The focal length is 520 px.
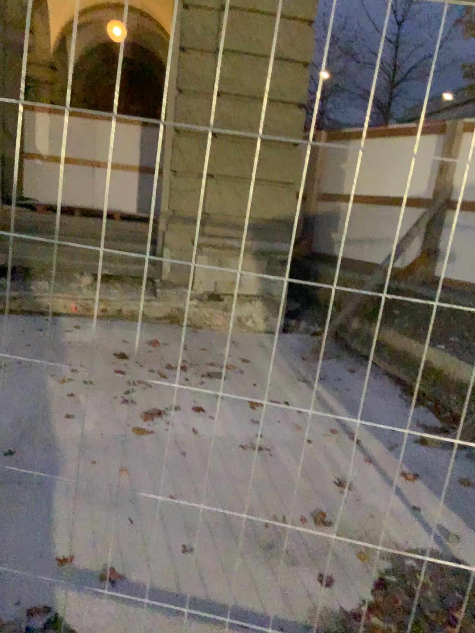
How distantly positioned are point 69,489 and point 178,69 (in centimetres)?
234

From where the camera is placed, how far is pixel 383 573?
94.9 inches

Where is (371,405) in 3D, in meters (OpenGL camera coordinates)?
(1.27, -0.91, -4.95)

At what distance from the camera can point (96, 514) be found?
2.58 m

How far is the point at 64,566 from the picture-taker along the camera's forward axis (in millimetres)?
2191

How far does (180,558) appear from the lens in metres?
2.34

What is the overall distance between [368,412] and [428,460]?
1.10 meters

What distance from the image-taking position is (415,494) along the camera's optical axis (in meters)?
3.19

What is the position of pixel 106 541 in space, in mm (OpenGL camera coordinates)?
(-593, -1058, -2387)

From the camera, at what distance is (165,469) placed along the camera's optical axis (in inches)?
120

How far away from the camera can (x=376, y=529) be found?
2.76 meters

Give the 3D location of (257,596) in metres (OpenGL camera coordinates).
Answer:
(0.09, -1.19, -2.17)

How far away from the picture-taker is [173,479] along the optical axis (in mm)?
2963

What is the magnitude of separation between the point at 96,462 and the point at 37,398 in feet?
3.76

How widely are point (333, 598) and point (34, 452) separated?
190cm

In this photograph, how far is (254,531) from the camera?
8.56ft
